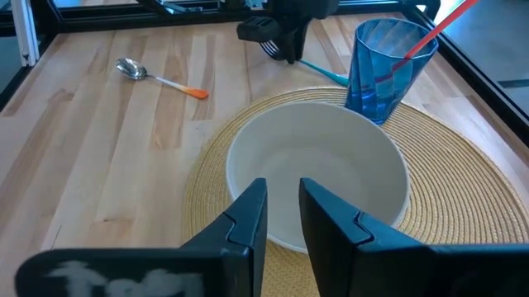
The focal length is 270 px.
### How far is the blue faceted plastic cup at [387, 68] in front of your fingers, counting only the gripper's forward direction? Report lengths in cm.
Roughly 20.8 centimetres

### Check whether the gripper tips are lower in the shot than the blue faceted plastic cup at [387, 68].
Yes

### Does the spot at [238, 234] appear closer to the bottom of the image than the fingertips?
Yes

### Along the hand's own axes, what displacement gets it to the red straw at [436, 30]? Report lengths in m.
0.136 metres right / 0.069 metres up / 0.150 metres forward

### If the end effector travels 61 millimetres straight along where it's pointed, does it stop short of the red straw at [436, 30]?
Yes

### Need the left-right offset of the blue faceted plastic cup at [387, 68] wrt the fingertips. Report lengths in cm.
12.5 centimetres right

